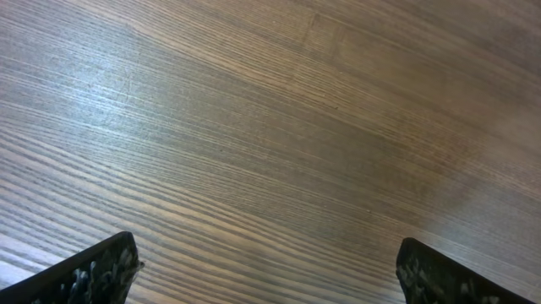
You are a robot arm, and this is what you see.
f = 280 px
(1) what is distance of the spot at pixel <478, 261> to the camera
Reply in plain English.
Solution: The estimated depth of the spot at pixel <478, 261> from the camera is 0.301 m.
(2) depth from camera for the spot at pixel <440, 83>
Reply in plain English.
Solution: The photo places the spot at pixel <440, 83> at a depth of 0.316 m.
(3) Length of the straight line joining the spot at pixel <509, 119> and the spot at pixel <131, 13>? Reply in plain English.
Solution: A string stretched from the spot at pixel <509, 119> to the spot at pixel <131, 13> would measure 0.437 m.
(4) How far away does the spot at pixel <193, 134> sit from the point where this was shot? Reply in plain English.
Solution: From the viewpoint of this photo, the spot at pixel <193, 134> is 0.257 m away.
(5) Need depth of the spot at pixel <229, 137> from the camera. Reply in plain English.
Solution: The distance between the lens and the spot at pixel <229, 137> is 0.263 m.
